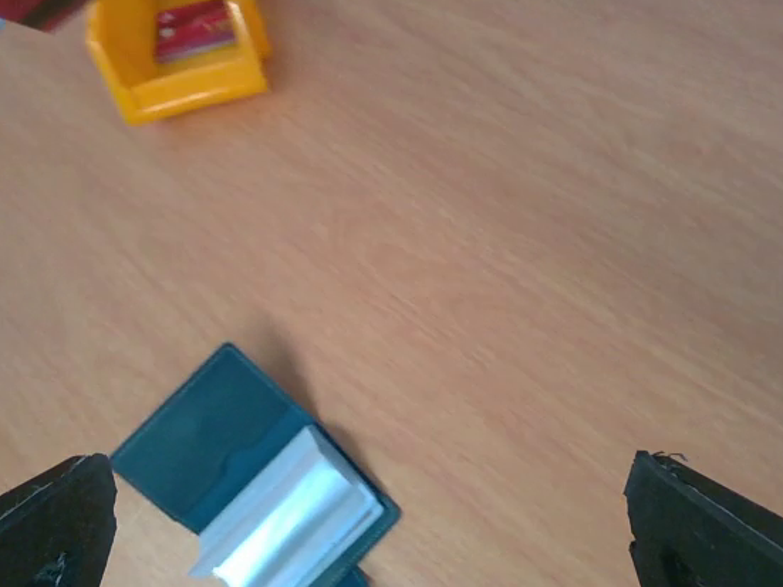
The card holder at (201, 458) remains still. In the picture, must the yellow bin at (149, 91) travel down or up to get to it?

down

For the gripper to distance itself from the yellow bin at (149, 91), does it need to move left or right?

right

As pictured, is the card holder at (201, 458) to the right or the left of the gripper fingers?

left

